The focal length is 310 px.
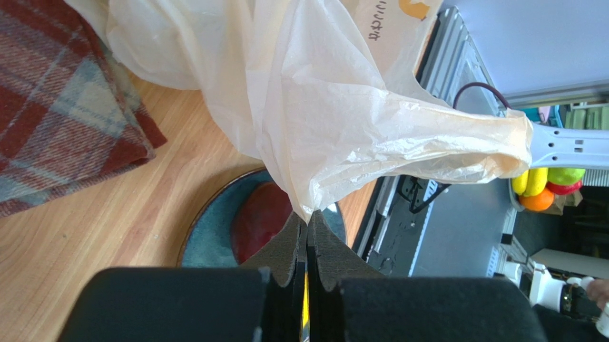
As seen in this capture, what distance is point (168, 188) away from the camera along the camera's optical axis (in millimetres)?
277

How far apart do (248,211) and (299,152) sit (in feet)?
0.607

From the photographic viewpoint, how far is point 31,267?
219 mm

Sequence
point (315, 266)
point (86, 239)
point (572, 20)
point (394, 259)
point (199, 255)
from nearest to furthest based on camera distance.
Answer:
point (315, 266), point (86, 239), point (199, 255), point (394, 259), point (572, 20)

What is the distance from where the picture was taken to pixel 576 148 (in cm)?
39.3

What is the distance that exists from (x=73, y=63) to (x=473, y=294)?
259 mm

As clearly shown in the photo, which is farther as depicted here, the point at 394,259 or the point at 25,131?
the point at 394,259

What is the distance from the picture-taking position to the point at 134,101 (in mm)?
236

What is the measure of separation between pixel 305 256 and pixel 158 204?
225mm

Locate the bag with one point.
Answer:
(336, 121)

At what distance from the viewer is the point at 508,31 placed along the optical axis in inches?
24.46

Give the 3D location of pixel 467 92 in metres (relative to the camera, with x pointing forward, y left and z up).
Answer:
(0.662, -0.343, 0.175)

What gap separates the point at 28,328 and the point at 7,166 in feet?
0.402

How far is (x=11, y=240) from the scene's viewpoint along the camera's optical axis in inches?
8.34

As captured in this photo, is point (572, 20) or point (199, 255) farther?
point (572, 20)

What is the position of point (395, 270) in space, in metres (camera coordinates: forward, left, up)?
(0.501, -0.140, -0.157)

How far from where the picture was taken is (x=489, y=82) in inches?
28.85

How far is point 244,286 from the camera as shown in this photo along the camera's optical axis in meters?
0.033
